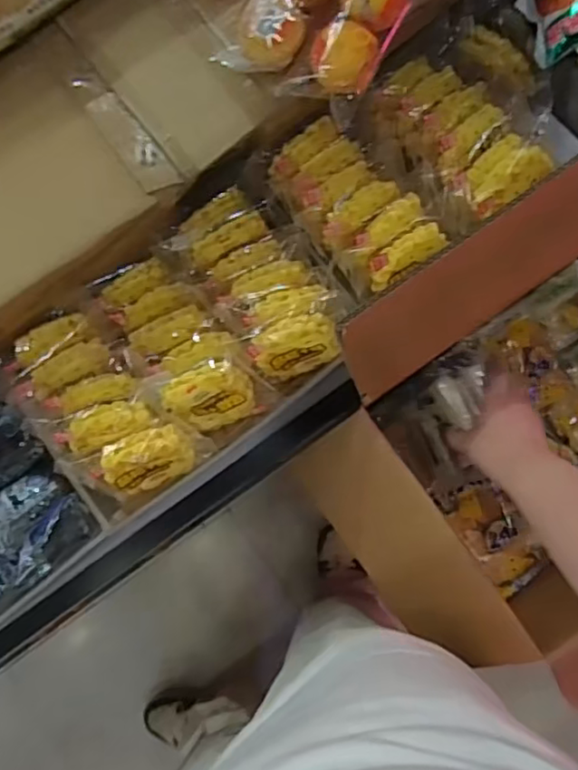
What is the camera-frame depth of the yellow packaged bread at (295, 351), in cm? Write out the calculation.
Edges: (255, 363), (335, 328)
True size across the line of sight ≈ 8.0 cm
Size in pixels = √((335 − 255)² + (363 − 328)²) = 87 px
Focal length ≈ 610 px
Depth = focal length × true size ÷ size in pixels = 610 × 8.0 ÷ 87 = 56.1 cm
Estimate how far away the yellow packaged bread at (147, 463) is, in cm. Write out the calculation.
Edges: (103, 481), (205, 438)
True size across the line of sight ≈ 10.1 cm
Size in pixels = √((205 − 103)² + (481 − 438)²) = 111 px
Depth = focal length × true size ÷ size in pixels = 610 × 10.1 ÷ 111 = 55.5 cm
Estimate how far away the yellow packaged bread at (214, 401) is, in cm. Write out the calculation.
Edges: (168, 412), (252, 379)
True size across the line of sight ≈ 8.3 cm
Size in pixels = √((252 − 168)² + (412 − 379)²) = 90 px
Depth = focal length × true size ÷ size in pixels = 610 × 8.3 ÷ 90 = 56.3 cm
